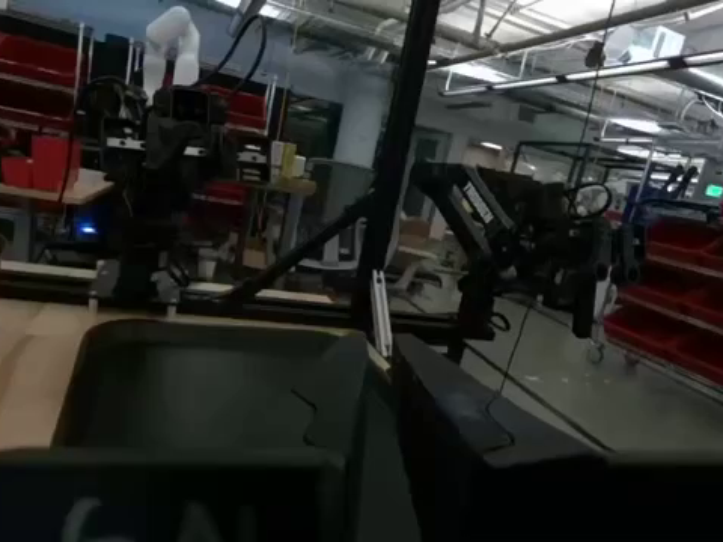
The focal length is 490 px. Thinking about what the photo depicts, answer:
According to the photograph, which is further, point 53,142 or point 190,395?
point 53,142

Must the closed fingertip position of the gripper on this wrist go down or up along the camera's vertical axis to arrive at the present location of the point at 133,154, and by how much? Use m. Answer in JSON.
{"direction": "up", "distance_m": 0.146}

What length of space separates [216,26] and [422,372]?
4.925m

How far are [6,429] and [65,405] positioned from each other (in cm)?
4.5

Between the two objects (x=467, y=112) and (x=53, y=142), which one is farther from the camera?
(x=467, y=112)

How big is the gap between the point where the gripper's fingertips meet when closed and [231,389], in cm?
46.1

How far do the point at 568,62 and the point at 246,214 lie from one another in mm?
3807

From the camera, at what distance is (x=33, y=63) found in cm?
334.3

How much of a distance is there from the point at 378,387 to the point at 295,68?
4.673 metres

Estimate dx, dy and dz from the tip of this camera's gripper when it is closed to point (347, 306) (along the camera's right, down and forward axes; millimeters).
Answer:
(-32, 43, 752)

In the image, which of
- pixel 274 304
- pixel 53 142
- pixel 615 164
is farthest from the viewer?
pixel 615 164

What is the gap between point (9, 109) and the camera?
331.6cm

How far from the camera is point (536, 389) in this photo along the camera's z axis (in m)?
2.850

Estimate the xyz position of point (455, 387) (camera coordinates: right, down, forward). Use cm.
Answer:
(1.5, 1.9, 7.8)

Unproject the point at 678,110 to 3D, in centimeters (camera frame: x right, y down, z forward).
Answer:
(314.3, -159.1, 493.6)

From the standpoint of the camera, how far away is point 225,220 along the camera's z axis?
3.107 m

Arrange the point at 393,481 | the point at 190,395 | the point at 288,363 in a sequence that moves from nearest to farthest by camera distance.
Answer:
the point at 393,481
the point at 190,395
the point at 288,363

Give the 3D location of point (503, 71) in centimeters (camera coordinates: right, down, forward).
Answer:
(143.2, -201.5, 498.1)

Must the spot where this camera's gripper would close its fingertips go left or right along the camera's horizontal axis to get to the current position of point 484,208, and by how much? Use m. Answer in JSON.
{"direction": "right", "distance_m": 0.214}

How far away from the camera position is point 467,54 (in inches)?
192.91

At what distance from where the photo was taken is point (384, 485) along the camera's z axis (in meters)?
0.426

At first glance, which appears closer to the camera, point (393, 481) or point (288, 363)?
point (393, 481)

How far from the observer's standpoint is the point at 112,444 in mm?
397

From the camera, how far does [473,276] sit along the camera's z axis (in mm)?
878

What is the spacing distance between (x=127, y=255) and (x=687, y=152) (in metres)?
5.565

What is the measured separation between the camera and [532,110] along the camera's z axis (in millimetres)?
5071

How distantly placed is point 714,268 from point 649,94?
278.8cm
